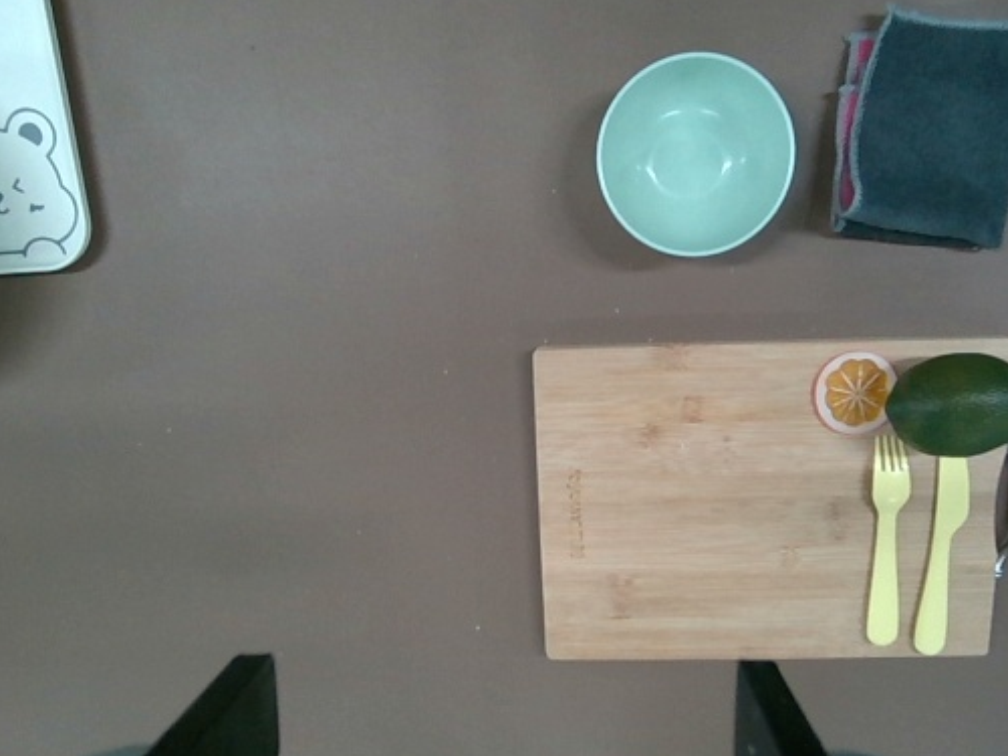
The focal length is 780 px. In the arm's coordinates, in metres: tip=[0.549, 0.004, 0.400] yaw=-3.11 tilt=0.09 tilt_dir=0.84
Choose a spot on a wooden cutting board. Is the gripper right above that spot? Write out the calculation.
Wooden cutting board: at (706, 513)
Going straight down, the gripper lands at: (579, 378)
Offset right in the picture ≈ 0.090 m
Offset up in the picture ≈ -0.100 m
Picture right, in the arm's axes = (cos(yaw), sin(yaw)) = (cos(-3.11), sin(-3.11)) = (-1.000, -0.032)
Picture up, in the arm's axes = (-sin(yaw), cos(yaw)) = (0.032, -1.000)
Move = offset right × picture right + offset up × picture up = 0.090 × (-1.000, -0.032) + (-0.100) × (0.032, -1.000) = (-0.093, 0.097) m
Goal = tip + move = (0.549, 0.004) + (-0.093, 0.097) = (0.456, 0.101) m
Length of the move = √((-0.093)² + 0.097²) = 0.134 m
Lined up (within 0.02 m)? 0.134 ≥ 0.02, so no
